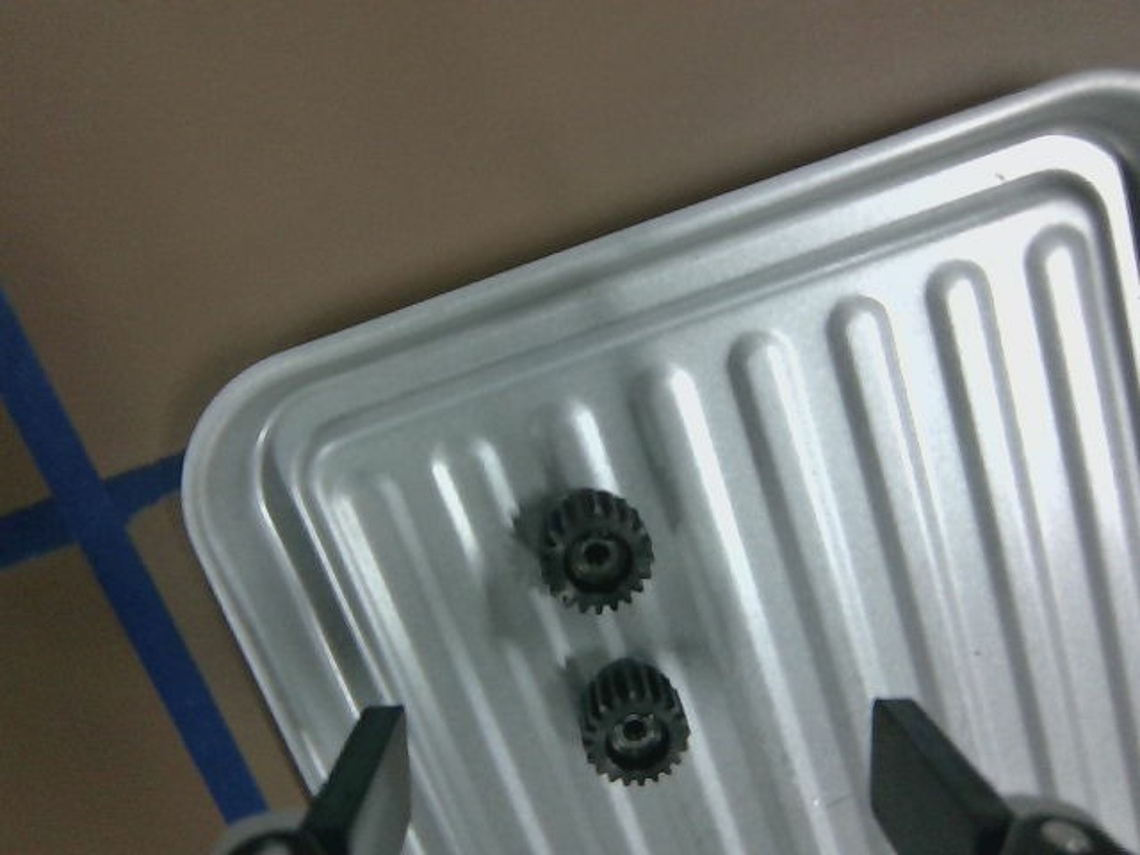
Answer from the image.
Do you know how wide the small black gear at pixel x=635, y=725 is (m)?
0.020 metres
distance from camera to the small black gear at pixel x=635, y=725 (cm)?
16.8 centimetres
